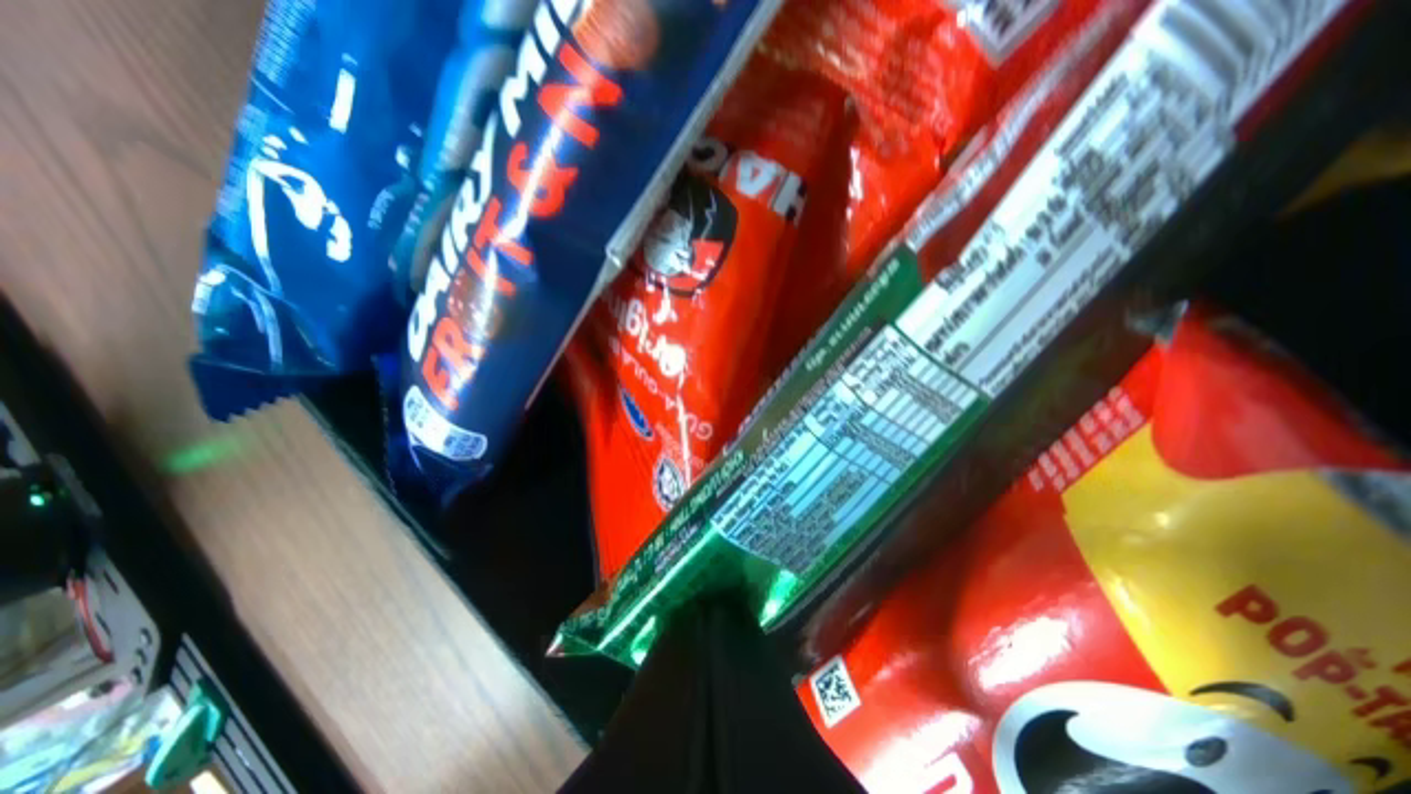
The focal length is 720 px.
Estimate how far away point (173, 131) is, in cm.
27.9
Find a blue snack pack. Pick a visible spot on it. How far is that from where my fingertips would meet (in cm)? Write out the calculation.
Where the fingertips would meet: at (697, 656), depth ≈ 9.5 cm
Blue snack pack: at (629, 65), depth ≈ 7.6 cm
Forward = object depth − fingertip depth = 7.6 − 9.5 = -1.9 cm
Right of the fingertips ≈ -0.7 cm
Down from the fingertips ≈ -7.0 cm
Straight-line distance = √(forward² + right² + down²) = √((-1.9)² + (-0.7)² + (-7.0)²) = 7.3 cm
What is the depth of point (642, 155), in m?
0.08
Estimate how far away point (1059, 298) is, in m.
0.07
